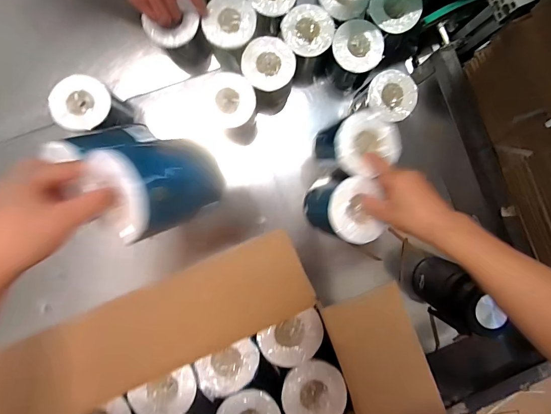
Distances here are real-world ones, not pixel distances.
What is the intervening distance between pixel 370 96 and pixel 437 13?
185 mm

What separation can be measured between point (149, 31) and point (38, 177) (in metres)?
0.36

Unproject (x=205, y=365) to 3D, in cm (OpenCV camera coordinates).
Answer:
(-9.6, 22.2, 51.0)

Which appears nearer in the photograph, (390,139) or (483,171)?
(390,139)

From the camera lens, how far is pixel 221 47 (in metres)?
0.58

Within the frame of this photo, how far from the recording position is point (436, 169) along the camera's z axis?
73.5cm

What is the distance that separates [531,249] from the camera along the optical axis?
1.884 ft

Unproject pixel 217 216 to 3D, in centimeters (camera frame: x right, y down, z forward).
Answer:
(-12.9, 2.0, 79.2)

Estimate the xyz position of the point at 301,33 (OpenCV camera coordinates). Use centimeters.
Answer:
(4.6, -30.4, 58.7)

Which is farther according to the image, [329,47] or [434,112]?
[434,112]

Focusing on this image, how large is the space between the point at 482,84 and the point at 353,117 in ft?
0.82

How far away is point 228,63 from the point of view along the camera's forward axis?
70.0cm

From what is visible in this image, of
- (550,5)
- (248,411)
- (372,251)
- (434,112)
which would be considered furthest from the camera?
(372,251)

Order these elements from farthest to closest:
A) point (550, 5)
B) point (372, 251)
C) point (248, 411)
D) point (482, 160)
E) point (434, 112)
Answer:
1. point (372, 251)
2. point (434, 112)
3. point (482, 160)
4. point (248, 411)
5. point (550, 5)

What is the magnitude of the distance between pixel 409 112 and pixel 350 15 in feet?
0.66

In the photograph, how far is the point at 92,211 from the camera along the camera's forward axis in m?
0.34

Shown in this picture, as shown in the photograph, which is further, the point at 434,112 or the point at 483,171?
the point at 434,112

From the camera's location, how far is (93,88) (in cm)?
58.9

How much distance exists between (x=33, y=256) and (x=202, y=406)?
322 mm

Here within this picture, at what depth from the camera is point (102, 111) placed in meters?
0.59

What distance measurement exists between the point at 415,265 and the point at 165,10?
66.9cm

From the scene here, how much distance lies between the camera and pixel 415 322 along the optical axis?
29.19 inches

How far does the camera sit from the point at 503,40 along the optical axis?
1.537 ft
